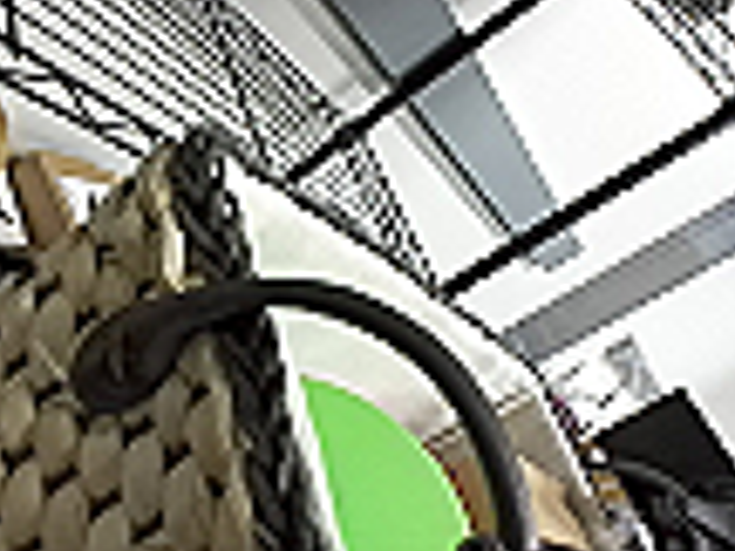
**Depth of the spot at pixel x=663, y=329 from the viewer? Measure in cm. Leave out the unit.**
269.5

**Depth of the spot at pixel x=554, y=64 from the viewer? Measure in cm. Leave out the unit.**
107.6

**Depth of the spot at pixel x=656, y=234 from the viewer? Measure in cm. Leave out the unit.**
183.1

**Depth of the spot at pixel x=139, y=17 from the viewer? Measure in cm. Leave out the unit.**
76.7

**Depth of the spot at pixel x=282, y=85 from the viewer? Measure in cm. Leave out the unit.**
91.4

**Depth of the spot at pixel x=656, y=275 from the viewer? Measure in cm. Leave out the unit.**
210.1

